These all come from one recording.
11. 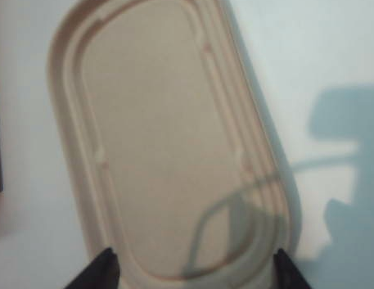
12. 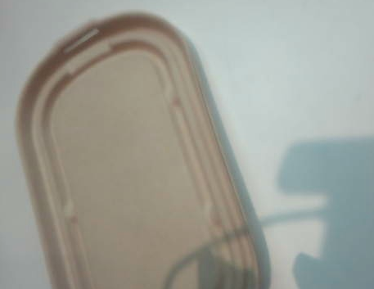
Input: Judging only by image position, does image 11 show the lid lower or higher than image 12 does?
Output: higher
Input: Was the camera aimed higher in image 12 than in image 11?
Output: yes
